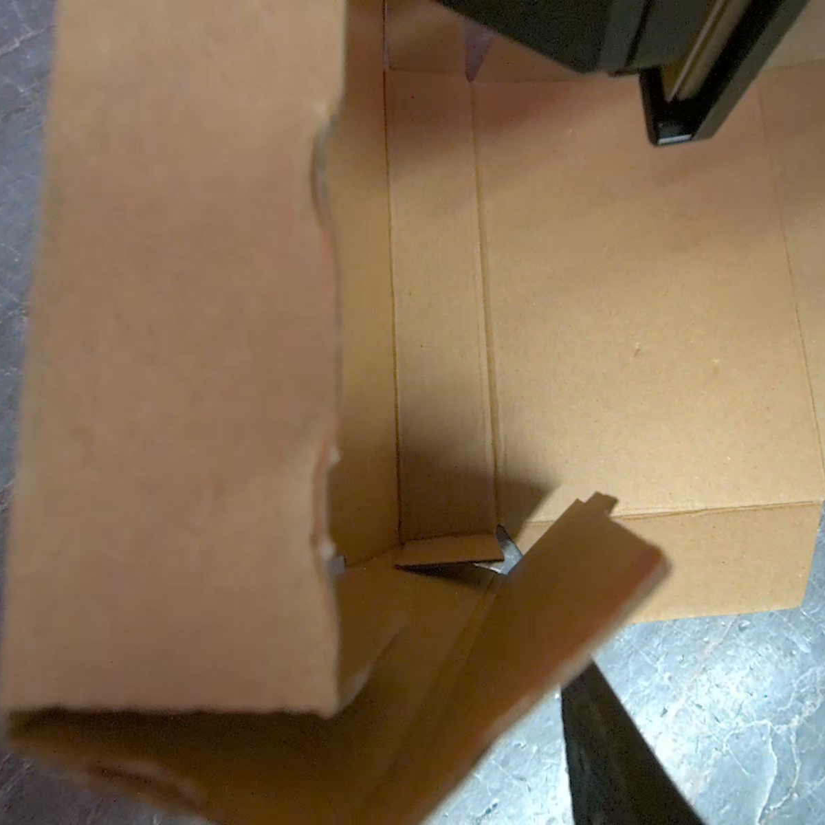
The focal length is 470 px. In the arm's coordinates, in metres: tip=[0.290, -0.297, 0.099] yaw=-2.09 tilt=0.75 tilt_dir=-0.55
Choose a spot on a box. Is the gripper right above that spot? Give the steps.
Box: at (588, 350)
Going straight down, the gripper lands at: (460, 620)
Gap right in the image ≈ 0.052 m
Gap up in the image ≈ 0.098 m
Image right, in the arm's axes = (cos(yaw), sin(yaw)) = (cos(-2.09), sin(-2.09)) = (-0.496, -0.868)
Image up, in the arm's axes = (-sin(yaw), cos(yaw)) = (0.868, -0.496)
Move = gap right * image right + gap up * image up = 0.052 * (-0.496, -0.868) + 0.098 * (0.868, -0.496) = (0.059, -0.094) m
Target = tip + move = (0.290, -0.297) + (0.059, -0.094) = (0.349, -0.391) m
Distance to move = sqrt(0.059^2 + (-0.094)^2) = 0.111 m
Lined up (within 0.02 m)? 0.111 >= 0.02, so no
